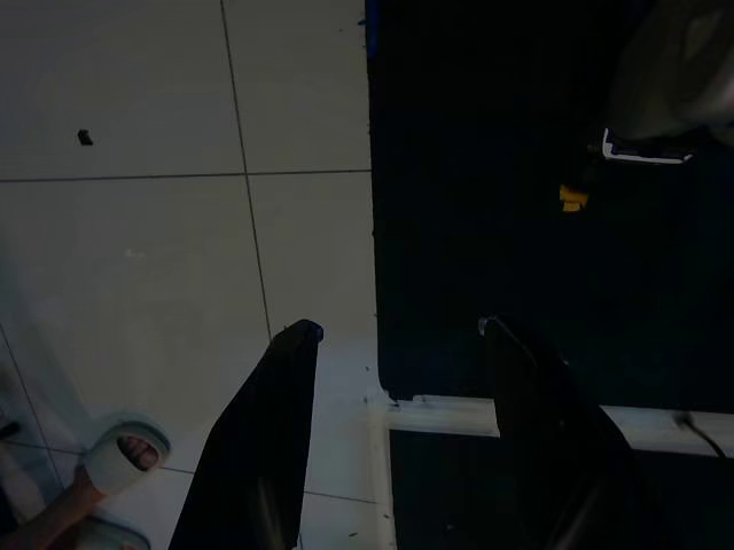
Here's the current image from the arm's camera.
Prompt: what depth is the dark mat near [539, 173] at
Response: It's roughly 40.1 cm from the lens.

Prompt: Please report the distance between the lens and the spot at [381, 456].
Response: 58.6 cm, roughly.

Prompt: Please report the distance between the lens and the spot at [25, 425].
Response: 82.3 cm, roughly.

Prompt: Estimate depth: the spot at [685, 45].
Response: Its depth is about 24.1 cm.

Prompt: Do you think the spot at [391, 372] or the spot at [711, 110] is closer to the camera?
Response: The spot at [711, 110] sits closer.

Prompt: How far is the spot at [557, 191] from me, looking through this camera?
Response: Estimated at 40.3 cm.

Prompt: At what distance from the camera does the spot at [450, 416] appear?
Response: That's 52.7 cm.

